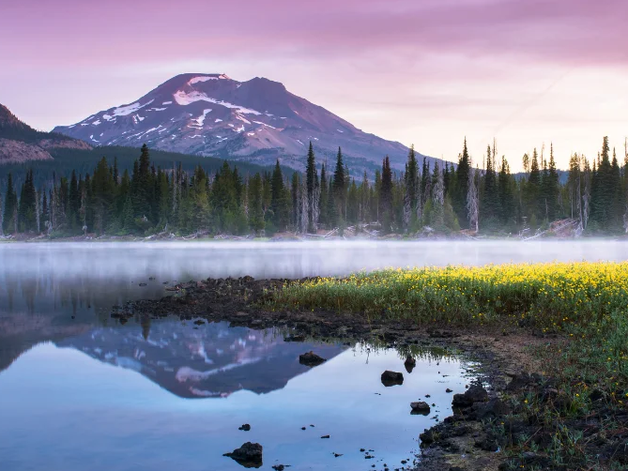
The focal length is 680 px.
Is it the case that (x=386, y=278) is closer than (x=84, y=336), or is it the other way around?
(x=84, y=336)

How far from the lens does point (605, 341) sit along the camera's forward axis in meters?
16.0

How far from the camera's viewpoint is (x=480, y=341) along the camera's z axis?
20.2 metres

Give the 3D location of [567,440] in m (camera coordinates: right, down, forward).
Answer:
(3.85, 3.13, 10.01)

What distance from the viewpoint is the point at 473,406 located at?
12372 millimetres

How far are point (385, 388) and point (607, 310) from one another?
28.2 ft

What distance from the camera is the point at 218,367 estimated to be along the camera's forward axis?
61.8ft

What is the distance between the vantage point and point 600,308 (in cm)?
2028

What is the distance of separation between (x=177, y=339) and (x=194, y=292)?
48.4 feet

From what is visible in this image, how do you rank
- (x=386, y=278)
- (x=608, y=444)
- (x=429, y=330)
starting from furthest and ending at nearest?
(x=386, y=278) → (x=429, y=330) → (x=608, y=444)

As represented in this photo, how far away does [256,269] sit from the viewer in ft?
190

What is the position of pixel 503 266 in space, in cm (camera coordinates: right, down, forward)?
(934, 156, 3290)

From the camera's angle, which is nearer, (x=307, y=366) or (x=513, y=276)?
(x=307, y=366)

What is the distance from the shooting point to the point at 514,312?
920 inches

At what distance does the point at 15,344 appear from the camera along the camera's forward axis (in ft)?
80.6

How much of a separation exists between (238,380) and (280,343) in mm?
5118

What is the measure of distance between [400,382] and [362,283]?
15.1m

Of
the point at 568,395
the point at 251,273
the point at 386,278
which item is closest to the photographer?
the point at 568,395

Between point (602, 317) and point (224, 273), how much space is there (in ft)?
128

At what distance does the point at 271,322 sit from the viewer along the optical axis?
87.5 ft

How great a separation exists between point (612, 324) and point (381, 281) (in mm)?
12834

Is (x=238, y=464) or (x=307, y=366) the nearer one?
(x=238, y=464)

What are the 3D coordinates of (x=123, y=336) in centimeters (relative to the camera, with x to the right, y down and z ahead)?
(-683, 366, 2550)
